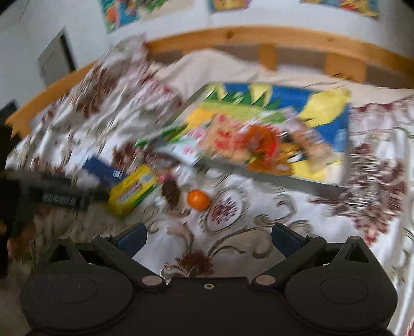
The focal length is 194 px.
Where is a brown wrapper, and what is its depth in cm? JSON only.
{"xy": [170, 192], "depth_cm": 30.4}
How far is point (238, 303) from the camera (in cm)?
4.6
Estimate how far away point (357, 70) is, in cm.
33.2
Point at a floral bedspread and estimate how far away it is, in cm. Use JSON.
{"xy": [258, 227], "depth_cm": 20.8}
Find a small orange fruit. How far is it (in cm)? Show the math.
Pixel: (198, 199)
Opposite edges: (187, 194), (208, 206)
Apparent span = √((208 − 187)² + (206 − 194)²) = 24 px
Actual span ≈ 3.6 cm
Distance = focal length × actual span ÷ apparent span = 194 × 3.6 ÷ 24 = 29.1 cm
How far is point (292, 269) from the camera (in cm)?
6.1
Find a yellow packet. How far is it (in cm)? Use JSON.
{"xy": [132, 192], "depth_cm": 30.1}
